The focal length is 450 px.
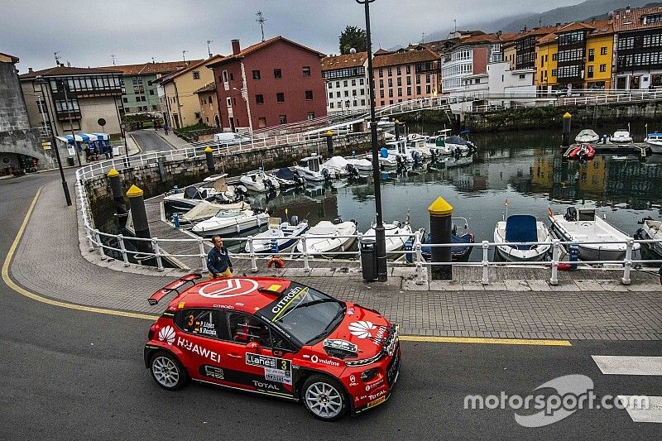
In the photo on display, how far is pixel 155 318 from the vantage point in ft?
34.0

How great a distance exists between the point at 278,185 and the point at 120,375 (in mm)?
32377

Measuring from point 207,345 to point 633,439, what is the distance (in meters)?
6.02

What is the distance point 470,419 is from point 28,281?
13605 millimetres

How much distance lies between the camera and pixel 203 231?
2508cm

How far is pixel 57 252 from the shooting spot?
16.8 meters

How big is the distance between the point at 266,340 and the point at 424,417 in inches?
99.5

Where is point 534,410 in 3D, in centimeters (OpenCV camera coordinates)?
(293, 273, 646)

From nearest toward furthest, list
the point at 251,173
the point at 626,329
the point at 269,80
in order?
the point at 626,329, the point at 251,173, the point at 269,80

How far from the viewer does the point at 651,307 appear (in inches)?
359

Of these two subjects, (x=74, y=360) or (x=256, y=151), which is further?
(x=256, y=151)

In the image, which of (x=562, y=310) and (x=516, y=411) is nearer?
(x=516, y=411)

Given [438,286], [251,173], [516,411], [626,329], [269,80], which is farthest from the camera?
[269,80]

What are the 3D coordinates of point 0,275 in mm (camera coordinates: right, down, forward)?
(-10835, 1817, 14750)

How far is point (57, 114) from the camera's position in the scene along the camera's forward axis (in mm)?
59688

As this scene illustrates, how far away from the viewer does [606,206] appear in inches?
1143

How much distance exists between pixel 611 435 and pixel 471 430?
1.77 m

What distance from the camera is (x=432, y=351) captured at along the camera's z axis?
8102 millimetres

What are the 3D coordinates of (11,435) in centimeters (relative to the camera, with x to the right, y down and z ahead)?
(-473, 319, 668)

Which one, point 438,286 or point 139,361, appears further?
point 438,286

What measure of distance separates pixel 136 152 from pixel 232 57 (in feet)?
54.4

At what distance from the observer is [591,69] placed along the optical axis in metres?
73.8

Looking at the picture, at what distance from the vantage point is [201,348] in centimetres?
713
